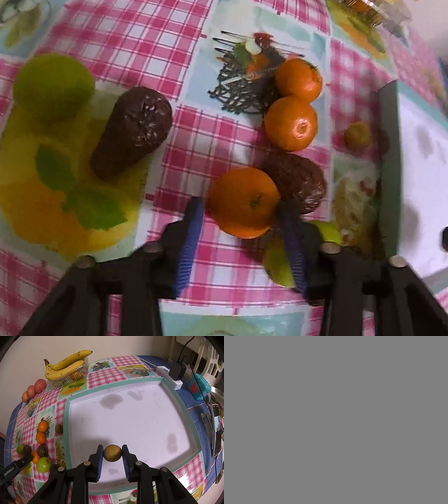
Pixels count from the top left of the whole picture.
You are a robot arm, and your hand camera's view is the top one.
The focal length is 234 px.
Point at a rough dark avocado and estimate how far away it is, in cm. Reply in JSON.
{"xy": [297, 180], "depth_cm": 13.4}
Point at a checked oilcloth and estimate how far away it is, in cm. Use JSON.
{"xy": [128, 7], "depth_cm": 15.3}
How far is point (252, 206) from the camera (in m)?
0.114
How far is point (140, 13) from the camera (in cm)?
15.5
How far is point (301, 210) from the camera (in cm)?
13.4
